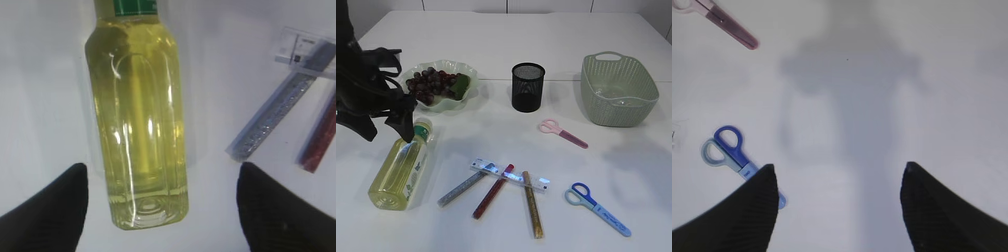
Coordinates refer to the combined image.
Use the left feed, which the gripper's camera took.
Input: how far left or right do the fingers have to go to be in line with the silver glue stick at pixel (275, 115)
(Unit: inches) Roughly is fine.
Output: Around 4 inches to the right.
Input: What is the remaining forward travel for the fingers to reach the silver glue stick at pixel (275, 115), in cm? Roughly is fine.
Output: 12 centimetres from the fingertips.
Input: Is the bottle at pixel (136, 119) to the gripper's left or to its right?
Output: Left, as far as I can tell.
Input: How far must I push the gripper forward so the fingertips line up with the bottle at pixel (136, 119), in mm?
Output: I'd say 61 millimetres.
